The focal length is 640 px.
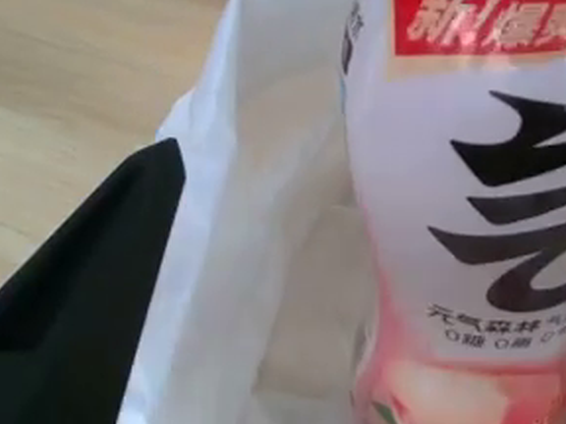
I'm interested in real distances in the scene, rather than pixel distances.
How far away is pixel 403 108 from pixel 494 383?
0.078 meters

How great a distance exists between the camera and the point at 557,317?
4.65 inches

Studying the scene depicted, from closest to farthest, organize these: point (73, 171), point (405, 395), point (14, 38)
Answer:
point (405, 395)
point (73, 171)
point (14, 38)

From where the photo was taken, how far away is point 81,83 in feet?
1.143

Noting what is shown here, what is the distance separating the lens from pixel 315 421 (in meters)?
0.205

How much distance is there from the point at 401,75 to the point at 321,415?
143 millimetres

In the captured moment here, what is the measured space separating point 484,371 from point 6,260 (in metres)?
0.206

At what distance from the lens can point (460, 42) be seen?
0.281ft

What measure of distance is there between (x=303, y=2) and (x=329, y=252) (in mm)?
93

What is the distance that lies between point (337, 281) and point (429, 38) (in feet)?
0.508

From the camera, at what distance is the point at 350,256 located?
9.48 inches

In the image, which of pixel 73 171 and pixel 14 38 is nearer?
pixel 73 171

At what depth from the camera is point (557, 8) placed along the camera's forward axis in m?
0.080

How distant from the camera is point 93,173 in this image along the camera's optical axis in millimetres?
304

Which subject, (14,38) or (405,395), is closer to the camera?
(405,395)

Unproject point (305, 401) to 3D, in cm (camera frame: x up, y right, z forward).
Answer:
(-6.1, 0.8, 21.1)

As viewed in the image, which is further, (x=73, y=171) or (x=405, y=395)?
(x=73, y=171)

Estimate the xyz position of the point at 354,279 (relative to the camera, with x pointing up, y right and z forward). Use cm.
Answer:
(-2.5, 2.6, 23.6)

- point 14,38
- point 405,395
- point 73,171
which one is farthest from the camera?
point 14,38

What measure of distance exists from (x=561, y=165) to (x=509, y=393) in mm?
72

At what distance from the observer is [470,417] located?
0.480ft

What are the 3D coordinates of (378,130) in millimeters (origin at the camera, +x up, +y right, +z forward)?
(12, 14, 95)

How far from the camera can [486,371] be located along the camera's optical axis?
137mm
